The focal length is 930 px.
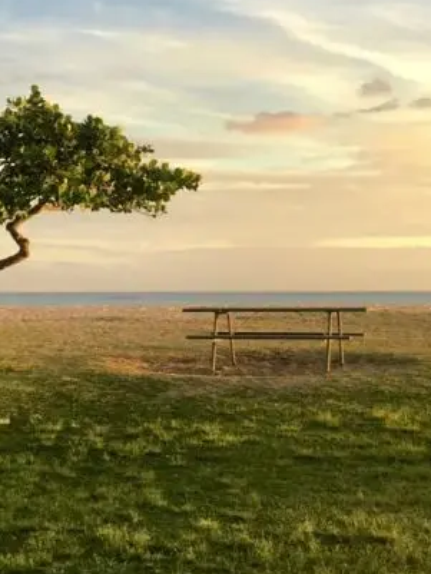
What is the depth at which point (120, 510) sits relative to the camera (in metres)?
12.3

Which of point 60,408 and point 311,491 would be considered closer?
point 311,491

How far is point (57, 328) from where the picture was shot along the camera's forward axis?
156ft

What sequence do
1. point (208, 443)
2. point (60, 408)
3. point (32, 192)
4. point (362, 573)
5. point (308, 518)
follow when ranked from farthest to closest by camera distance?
point (32, 192)
point (60, 408)
point (208, 443)
point (308, 518)
point (362, 573)

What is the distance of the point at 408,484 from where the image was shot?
14.0 m

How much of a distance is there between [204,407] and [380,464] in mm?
6355

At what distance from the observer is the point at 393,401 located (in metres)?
21.7

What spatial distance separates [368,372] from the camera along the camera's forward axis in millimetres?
27058

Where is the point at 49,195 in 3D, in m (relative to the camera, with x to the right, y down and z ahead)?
(-4.77, -2.63, 26.23)

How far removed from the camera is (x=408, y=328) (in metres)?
47.2

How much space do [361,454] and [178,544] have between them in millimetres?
6067

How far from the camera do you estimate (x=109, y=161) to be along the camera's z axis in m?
26.7

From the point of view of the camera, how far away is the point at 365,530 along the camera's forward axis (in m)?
11.5

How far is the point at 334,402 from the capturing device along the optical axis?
70.7 ft

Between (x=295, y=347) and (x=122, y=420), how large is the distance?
17715 millimetres

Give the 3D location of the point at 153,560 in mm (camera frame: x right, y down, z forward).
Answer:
(-671, 2902, 10175)

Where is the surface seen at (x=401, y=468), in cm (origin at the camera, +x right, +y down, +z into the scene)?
(291, 283, 1506)

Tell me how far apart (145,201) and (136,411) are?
9256 millimetres

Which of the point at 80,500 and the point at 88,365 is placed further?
the point at 88,365

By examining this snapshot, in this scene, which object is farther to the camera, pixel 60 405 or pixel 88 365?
pixel 88 365

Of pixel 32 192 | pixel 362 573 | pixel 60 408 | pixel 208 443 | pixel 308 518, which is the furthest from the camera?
pixel 32 192

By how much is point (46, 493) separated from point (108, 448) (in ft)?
10.5

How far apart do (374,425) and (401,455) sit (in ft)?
8.92
